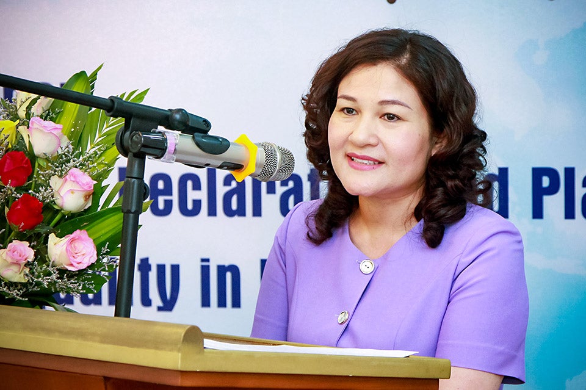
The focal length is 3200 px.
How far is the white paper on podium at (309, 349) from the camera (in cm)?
338.2
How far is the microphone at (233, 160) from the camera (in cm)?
354.0
